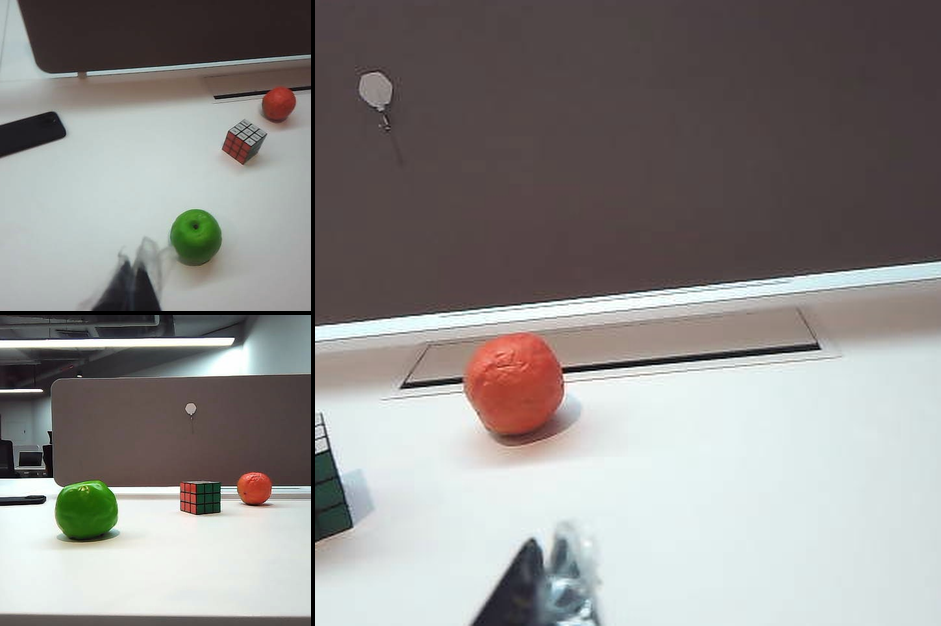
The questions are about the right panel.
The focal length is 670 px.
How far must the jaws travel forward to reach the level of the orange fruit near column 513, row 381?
approx. 0.301 metres
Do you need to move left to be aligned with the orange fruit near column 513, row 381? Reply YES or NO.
YES
